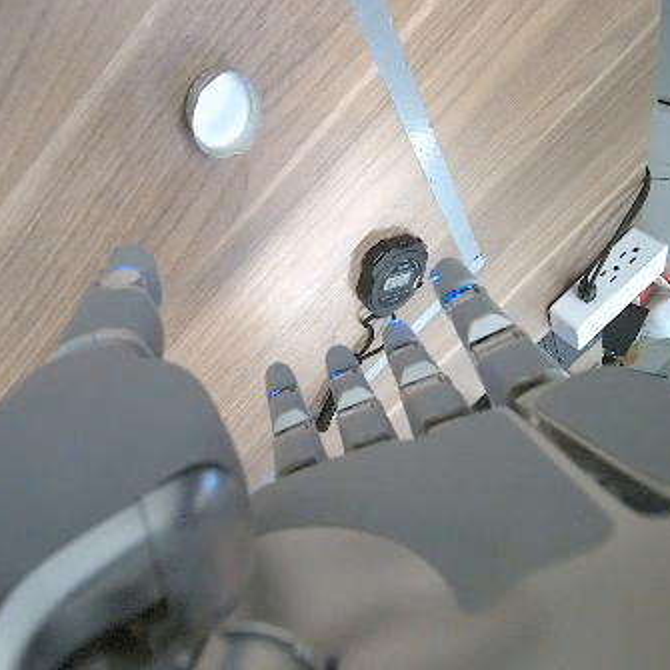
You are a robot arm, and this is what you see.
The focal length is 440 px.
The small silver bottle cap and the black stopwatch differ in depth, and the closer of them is the small silver bottle cap.
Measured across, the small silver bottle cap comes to 40 millimetres.
